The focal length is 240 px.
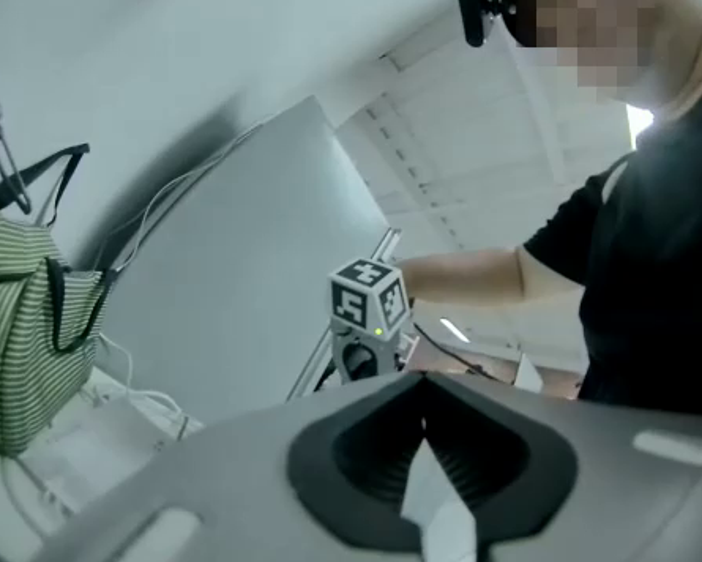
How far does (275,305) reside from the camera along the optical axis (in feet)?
1.81

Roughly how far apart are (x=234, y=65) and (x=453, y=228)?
8.498ft

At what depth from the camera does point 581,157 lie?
101.4 cm

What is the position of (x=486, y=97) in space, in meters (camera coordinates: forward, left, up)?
(1.141, -0.849, 1.243)

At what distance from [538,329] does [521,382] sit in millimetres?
2330

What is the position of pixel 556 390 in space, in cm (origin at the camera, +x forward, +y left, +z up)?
(327.7, -372.7, -224.3)

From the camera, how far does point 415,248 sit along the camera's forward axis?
132.67 inches

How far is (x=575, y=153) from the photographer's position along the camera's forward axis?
103.1cm

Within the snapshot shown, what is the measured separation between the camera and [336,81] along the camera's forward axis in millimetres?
1097

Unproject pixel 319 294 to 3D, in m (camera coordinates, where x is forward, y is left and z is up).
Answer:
(0.624, 0.081, -0.035)

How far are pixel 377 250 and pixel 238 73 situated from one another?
0.57 metres

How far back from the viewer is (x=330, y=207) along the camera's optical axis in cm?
58.7

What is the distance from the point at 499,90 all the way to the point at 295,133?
1492 millimetres

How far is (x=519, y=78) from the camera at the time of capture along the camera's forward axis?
0.90 metres

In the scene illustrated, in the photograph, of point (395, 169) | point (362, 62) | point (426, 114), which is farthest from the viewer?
point (395, 169)

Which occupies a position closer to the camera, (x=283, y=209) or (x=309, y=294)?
(x=283, y=209)

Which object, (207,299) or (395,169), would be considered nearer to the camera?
(207,299)

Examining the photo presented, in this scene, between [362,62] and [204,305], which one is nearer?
[204,305]

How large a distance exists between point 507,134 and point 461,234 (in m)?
1.36

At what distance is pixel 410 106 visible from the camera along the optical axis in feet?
5.09

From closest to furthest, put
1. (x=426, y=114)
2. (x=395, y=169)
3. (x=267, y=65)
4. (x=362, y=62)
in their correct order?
(x=267, y=65) < (x=362, y=62) < (x=426, y=114) < (x=395, y=169)

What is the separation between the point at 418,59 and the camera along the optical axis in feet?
3.89

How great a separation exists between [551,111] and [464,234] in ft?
5.56
